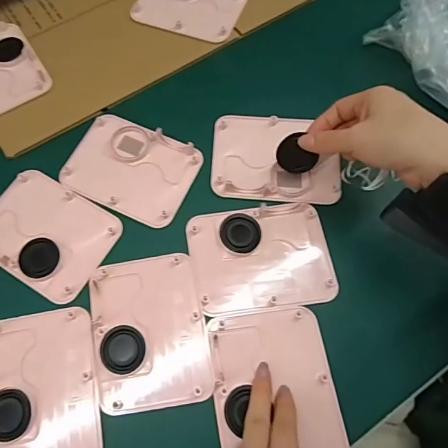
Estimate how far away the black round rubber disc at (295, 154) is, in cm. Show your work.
Edge pixels: (285, 137), (308, 171)
True size ≈ 3.9 cm
Size in pixels = √((308 − 285)² + (171 − 137)²) = 41 px
Focal length ≈ 400 px
Distance = focal length × true size / size in pixels = 400 × 3.9 / 41 = 38.0 cm
